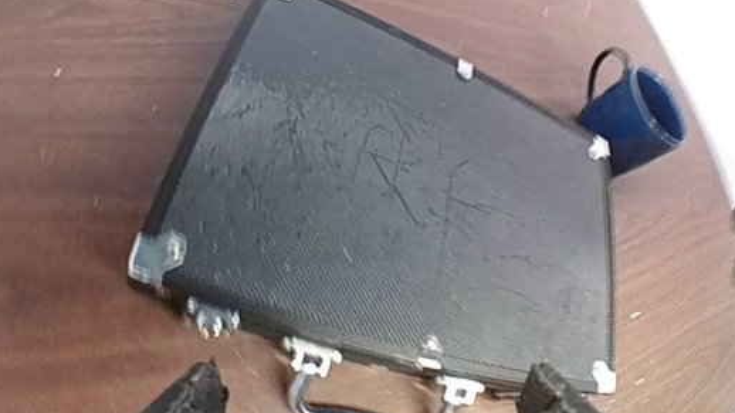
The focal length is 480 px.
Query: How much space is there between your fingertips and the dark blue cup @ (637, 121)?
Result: Approx. 39.3 cm.
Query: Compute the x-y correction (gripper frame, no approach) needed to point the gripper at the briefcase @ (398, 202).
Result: Right: 1.4 cm; down: 4.5 cm.
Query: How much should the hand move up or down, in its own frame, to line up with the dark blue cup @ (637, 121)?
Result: Down: 5.4 cm.
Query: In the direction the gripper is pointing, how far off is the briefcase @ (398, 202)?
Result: Approx. 15.5 cm.
